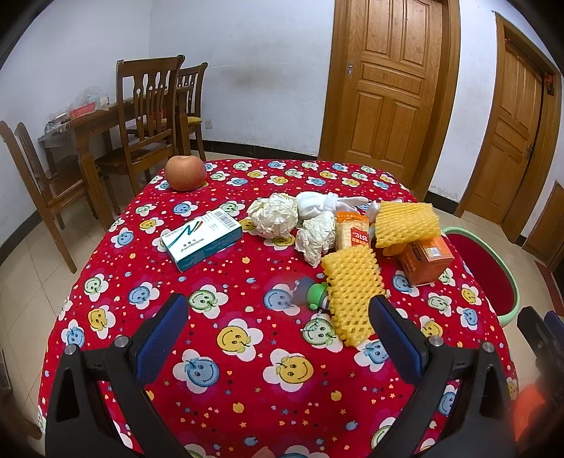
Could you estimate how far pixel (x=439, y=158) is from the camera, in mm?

1288mm

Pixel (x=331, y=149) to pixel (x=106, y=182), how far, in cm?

176.5cm

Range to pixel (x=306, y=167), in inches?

17.5in

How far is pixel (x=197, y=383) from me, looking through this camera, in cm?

13.0cm

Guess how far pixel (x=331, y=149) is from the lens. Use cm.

176.2cm

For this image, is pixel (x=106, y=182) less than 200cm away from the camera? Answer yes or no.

yes

